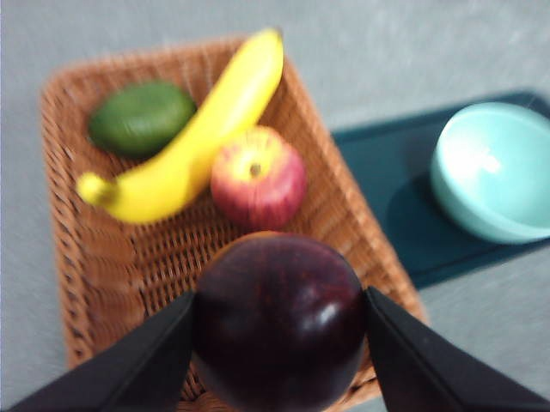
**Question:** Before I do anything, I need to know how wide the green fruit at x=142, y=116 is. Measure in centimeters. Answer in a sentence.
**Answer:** A grasp on the green fruit at x=142, y=116 requires a jaw opening of about 7.5 centimeters.

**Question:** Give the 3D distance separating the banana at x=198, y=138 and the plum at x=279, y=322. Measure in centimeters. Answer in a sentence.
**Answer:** Going straight from the banana at x=198, y=138 to the plum at x=279, y=322 covers 22.0 centimeters.

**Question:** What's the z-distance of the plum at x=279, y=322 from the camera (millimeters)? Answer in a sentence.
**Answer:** The camera is separated from the plum at x=279, y=322 by 99 millimeters.

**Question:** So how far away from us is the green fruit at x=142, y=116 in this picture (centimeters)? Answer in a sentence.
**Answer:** The depth of the green fruit at x=142, y=116 is 29.5 centimeters.

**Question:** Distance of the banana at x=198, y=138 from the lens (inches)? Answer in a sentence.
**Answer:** The banana at x=198, y=138 appears at a camera distance of 11.6 inches.

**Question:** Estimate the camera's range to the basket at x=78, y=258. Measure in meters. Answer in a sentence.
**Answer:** Measured from the camera, the basket at x=78, y=258 is 0.236 meters away.

